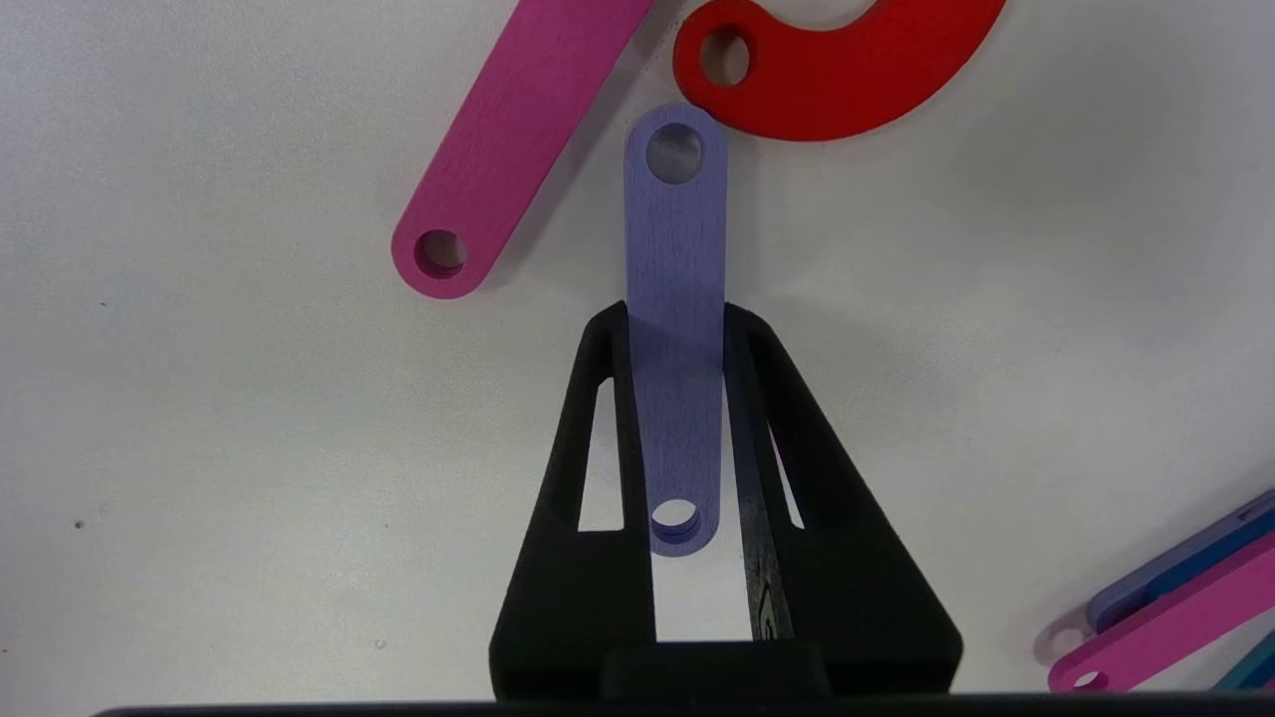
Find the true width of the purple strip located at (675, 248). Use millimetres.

17mm.

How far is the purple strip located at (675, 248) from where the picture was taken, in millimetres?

110mm.

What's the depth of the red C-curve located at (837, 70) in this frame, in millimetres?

113mm.

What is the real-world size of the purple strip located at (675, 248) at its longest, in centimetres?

8.5cm.

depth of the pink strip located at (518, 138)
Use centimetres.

11.2cm.

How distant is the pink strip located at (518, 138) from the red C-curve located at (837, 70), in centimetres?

5.8cm.

